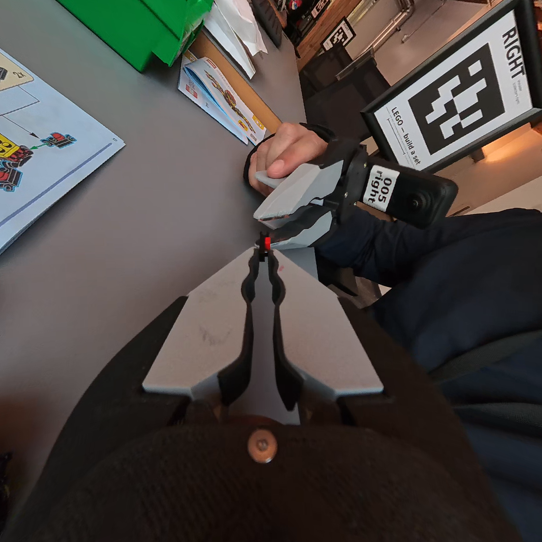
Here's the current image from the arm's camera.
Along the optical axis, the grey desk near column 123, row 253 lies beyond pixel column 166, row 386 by 0.081 metres.
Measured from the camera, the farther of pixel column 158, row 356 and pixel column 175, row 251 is pixel column 175, row 251.
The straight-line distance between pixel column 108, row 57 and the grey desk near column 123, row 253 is 0.203 metres.
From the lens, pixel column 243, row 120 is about 0.378 metres away.
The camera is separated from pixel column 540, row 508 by 0.181 metres.
